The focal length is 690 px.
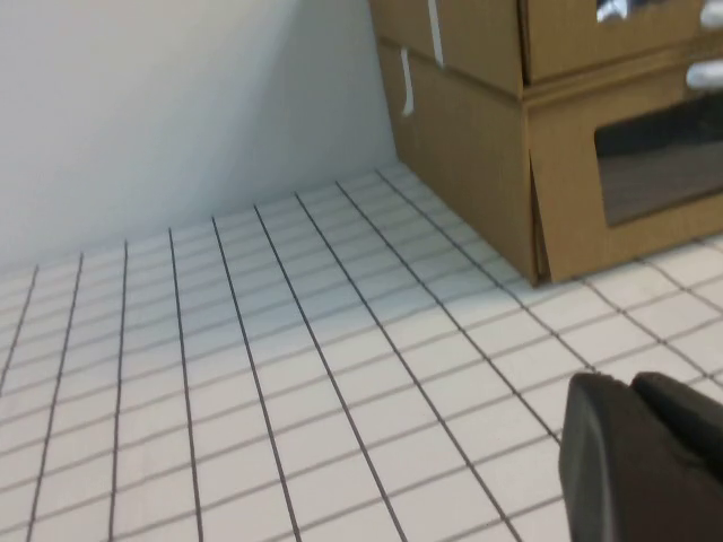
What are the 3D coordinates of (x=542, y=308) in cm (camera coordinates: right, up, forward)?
(11.8, -2.0, 45.1)

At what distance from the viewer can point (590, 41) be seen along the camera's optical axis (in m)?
0.403

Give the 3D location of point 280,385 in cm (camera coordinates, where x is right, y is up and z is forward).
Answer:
(-5.3, -6.9, 44.1)

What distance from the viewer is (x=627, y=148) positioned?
44.4 centimetres

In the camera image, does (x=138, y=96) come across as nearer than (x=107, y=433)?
No

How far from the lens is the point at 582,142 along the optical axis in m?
0.429

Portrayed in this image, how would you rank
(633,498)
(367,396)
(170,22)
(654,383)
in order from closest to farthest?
(633,498) → (654,383) → (367,396) → (170,22)

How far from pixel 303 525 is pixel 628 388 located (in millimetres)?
262

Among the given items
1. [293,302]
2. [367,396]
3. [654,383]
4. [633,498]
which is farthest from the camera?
[293,302]

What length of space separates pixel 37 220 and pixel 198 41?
234mm

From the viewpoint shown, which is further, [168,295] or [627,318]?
[168,295]

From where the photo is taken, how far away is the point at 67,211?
2.216 ft

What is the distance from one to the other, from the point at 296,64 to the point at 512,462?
461 millimetres

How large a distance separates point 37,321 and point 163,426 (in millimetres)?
232

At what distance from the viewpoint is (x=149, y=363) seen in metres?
0.499

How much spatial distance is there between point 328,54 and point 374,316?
0.309 m

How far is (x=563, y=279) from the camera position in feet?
1.557

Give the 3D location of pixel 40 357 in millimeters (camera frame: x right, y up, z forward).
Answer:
(-251, -62, 539)

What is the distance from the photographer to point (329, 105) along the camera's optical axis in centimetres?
69.4

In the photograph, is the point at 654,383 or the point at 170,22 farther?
the point at 170,22

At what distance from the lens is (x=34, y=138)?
63.8 centimetres

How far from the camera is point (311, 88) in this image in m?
0.681
